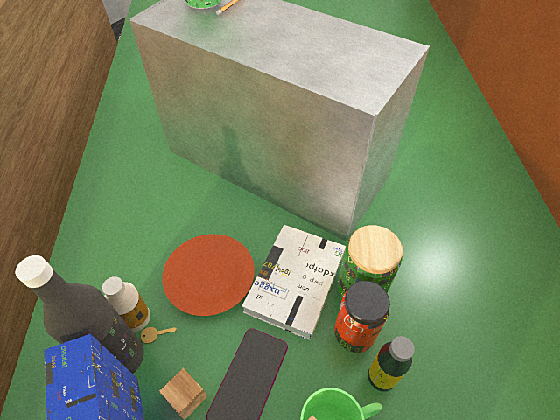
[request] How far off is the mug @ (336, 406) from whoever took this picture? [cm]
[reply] approx. 62.2 centimetres
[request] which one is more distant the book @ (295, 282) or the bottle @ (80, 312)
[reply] the book
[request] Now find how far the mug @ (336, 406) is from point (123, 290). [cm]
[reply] approx. 36.9 centimetres
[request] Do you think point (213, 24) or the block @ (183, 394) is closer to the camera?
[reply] the block @ (183, 394)
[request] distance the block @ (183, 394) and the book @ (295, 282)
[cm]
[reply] approx. 25.3 centimetres
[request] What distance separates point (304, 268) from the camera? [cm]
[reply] approx. 73.9 centimetres
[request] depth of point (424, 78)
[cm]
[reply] approx. 112.3 centimetres
